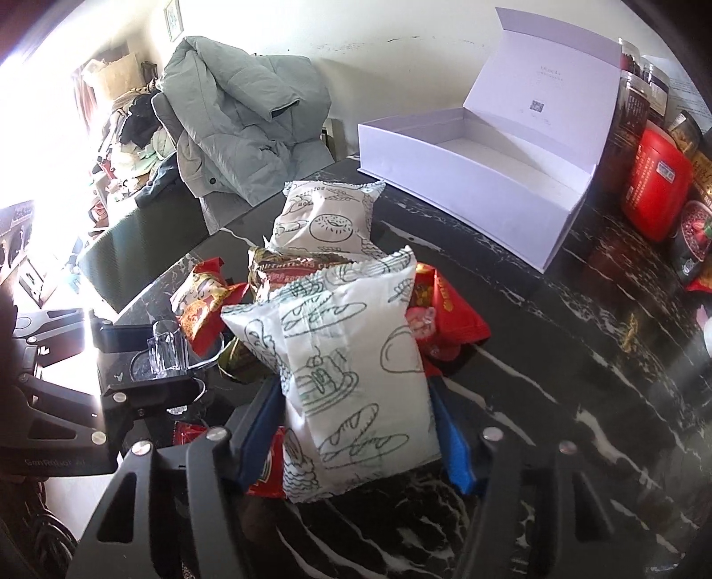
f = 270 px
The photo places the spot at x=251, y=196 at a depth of 23.5 in.
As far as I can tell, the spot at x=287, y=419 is 3.7 in from the camera.
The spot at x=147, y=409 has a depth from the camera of 3.9 in.
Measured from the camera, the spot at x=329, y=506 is 4.1 in away.
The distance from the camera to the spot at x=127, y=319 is 7.3 in.
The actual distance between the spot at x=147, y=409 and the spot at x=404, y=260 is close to 5.7 in.
